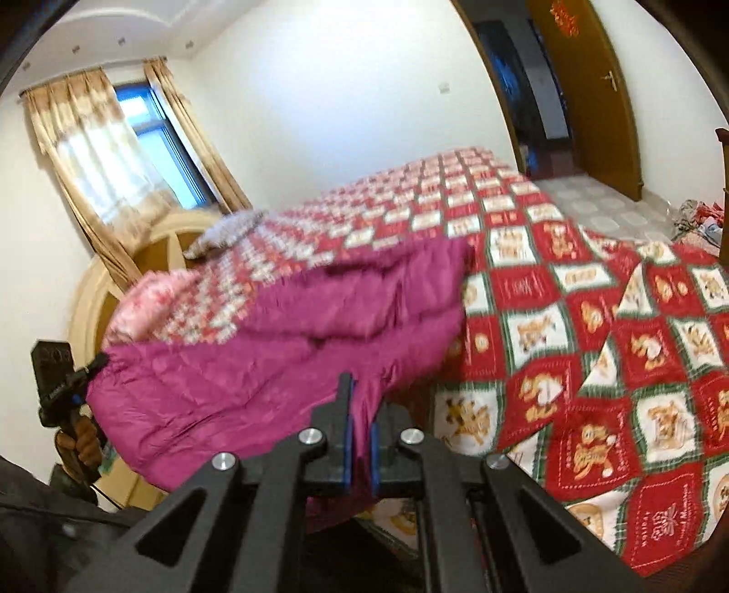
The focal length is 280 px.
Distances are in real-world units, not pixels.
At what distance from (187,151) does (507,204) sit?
2.47 m

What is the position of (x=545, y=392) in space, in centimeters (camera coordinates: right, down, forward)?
(19.0, 8.1, 22.5)

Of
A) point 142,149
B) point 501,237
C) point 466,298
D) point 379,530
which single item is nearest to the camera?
point 379,530

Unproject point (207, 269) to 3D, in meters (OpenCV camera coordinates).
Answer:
(-0.882, -0.251, 1.486)

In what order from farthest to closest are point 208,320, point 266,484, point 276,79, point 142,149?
point 276,79
point 142,149
point 208,320
point 266,484

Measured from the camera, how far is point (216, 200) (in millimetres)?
2100

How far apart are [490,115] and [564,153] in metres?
1.81

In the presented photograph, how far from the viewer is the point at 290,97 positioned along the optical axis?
76.60 inches

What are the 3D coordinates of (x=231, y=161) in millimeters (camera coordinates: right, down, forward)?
(-1183, -1416, 2181)

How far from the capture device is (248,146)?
7.409ft

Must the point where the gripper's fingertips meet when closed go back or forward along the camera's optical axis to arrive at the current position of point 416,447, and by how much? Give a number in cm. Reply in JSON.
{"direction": "back", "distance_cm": 5.5}

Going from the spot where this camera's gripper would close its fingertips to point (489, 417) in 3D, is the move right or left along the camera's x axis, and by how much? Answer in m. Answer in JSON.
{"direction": "right", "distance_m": 0.141}

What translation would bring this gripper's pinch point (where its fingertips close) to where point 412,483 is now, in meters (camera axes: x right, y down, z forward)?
(0.014, 0.011, -0.063)

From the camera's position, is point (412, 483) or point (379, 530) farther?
point (379, 530)

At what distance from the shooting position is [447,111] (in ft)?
6.08

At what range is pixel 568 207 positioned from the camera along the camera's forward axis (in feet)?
5.06

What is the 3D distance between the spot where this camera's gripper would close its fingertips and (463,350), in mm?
234

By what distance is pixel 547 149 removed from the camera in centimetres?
283.7

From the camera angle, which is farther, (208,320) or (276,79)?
(276,79)

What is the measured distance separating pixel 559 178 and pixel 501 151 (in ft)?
2.38

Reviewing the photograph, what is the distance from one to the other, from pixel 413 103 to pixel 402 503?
2.60 meters

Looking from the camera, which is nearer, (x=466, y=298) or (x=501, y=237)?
(x=466, y=298)

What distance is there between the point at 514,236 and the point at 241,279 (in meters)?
0.89

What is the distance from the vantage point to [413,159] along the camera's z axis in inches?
86.15

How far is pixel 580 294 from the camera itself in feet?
0.90

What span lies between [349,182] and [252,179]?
0.97 meters

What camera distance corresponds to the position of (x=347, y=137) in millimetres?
2153
